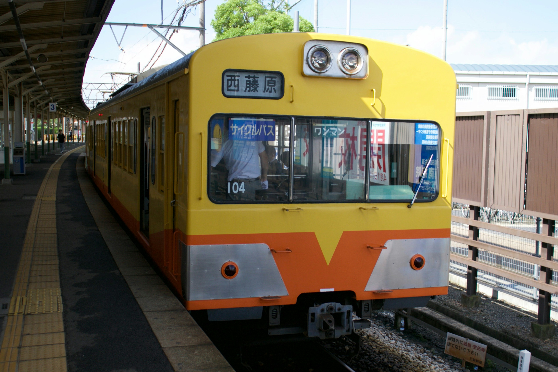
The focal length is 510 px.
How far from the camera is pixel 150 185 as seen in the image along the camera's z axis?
5.86 m

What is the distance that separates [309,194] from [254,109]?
0.85 meters

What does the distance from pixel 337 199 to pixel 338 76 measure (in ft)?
3.42

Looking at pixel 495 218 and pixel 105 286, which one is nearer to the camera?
pixel 105 286

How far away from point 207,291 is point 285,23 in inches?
1309

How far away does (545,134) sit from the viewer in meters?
5.82

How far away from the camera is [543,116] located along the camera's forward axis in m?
5.84

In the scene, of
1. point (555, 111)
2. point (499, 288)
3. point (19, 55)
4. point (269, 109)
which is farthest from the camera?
point (19, 55)

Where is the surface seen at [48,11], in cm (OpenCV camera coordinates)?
(-524, -397, 1159)

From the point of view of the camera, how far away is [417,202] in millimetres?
4586

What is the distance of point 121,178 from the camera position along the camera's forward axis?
29.4ft

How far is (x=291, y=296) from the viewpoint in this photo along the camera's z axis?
4.28 metres

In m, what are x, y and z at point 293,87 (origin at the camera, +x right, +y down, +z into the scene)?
(0.12, -0.81, 4.21)

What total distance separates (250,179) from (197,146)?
0.51 m

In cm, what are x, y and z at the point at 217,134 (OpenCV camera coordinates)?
(-49, -42, 409)

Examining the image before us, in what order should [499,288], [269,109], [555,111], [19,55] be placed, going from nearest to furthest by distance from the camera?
[269,109] < [555,111] < [499,288] < [19,55]

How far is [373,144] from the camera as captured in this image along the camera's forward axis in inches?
175

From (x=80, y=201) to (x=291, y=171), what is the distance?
34.2 ft

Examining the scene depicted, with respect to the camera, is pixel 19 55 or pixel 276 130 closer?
pixel 276 130

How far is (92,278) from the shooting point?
6234mm

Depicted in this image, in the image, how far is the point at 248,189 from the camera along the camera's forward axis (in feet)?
13.7

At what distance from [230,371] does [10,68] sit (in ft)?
51.3

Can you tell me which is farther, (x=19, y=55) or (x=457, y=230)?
(x=19, y=55)
